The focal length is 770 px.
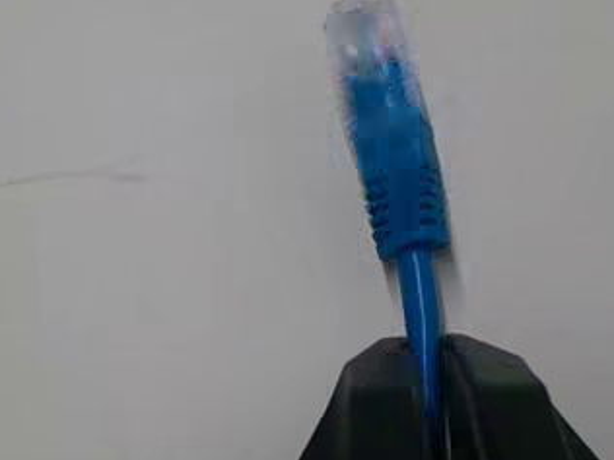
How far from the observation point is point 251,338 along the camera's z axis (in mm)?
105

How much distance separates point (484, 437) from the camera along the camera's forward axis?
0.229 feet

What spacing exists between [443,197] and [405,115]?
0.013 metres

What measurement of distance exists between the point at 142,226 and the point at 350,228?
0.030 m

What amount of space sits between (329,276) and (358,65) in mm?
33

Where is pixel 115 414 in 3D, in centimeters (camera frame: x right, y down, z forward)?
(-2.5, 2.5, 10.1)

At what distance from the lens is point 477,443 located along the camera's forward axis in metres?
0.071

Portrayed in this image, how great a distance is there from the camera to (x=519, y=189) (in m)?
0.111

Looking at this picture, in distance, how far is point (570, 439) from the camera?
0.229 ft

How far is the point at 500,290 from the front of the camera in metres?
0.105

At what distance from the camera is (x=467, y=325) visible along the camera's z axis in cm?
10.3

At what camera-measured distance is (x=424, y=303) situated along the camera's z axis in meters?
0.097

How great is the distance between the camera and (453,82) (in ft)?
0.390

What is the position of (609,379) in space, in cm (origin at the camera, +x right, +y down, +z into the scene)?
(4.0, 2.0, 9.7)

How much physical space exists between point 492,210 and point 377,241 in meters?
0.018

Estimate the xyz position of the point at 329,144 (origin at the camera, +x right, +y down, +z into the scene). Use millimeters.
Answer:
(3, -13, 117)
